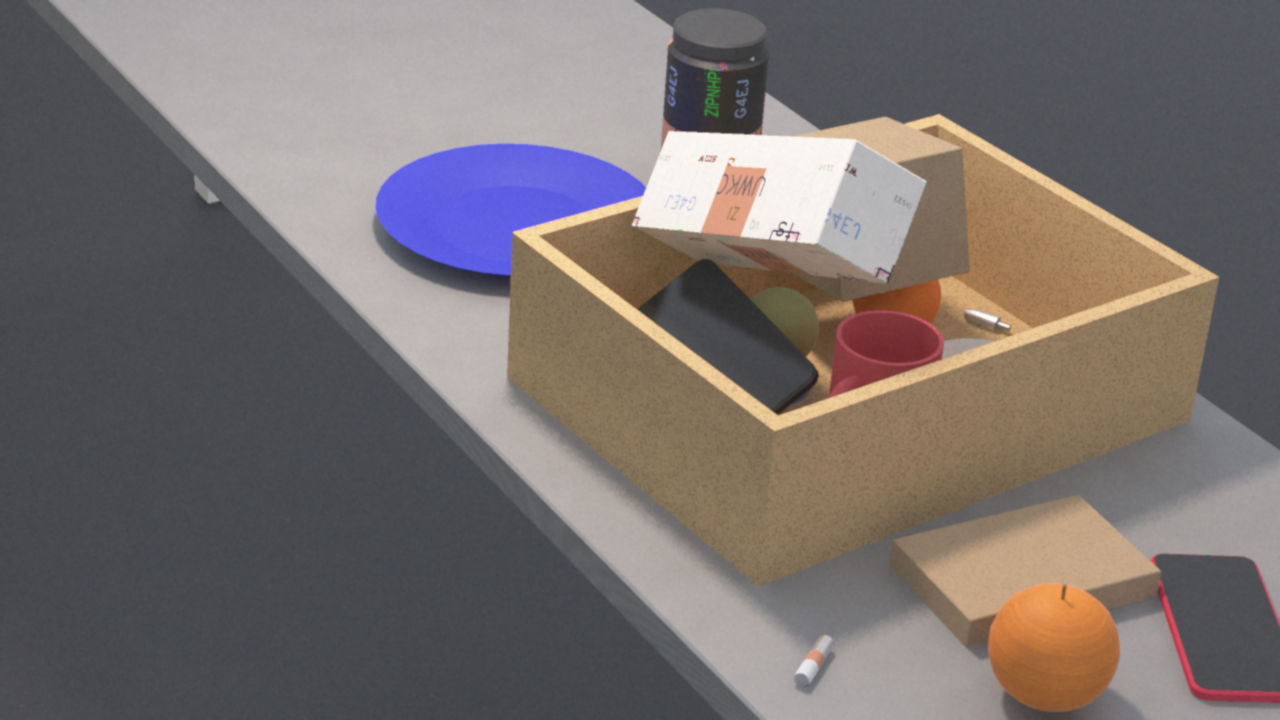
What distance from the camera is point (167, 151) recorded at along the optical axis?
3.57 metres

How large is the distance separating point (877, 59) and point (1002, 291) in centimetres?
204.0

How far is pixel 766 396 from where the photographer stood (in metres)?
1.75

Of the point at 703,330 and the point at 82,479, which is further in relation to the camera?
the point at 82,479

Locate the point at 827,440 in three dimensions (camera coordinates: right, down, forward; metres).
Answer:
(0.120, 0.051, 1.639)

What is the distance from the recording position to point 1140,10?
13.836 feet

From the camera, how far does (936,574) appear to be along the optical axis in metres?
1.65

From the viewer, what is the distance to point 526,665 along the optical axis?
103.55 inches

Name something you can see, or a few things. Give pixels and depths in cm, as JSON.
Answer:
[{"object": "plate", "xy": [493, 199], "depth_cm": 209.9}, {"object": "plug", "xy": [986, 320], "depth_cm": 196.0}]

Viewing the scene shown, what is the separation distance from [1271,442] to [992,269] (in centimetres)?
120.9

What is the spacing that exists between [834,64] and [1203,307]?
2184mm

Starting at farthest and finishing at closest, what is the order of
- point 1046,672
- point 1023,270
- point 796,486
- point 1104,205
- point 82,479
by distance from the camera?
1. point 1104,205
2. point 82,479
3. point 1023,270
4. point 796,486
5. point 1046,672

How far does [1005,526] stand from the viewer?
67.08 inches

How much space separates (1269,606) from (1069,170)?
6.826ft

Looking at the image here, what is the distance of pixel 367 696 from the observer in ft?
8.44

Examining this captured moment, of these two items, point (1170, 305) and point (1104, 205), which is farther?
point (1104, 205)

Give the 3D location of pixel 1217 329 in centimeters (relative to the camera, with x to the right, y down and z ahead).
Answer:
(74.6, -3.9, 331.7)

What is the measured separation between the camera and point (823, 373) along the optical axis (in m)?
1.90
